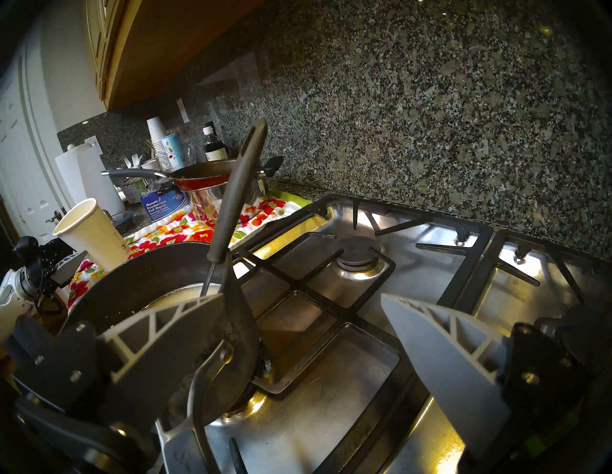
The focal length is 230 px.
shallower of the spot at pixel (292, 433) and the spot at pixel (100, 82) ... the spot at pixel (292, 433)
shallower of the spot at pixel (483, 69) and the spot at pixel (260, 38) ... the spot at pixel (483, 69)
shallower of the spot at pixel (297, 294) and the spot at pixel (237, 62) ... the spot at pixel (297, 294)
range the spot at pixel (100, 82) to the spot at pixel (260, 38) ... 88.7 centimetres
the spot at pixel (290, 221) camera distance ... 45.1 centimetres
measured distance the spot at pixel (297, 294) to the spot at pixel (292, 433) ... 13.9 centimetres
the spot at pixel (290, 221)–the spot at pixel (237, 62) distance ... 50.6 centimetres
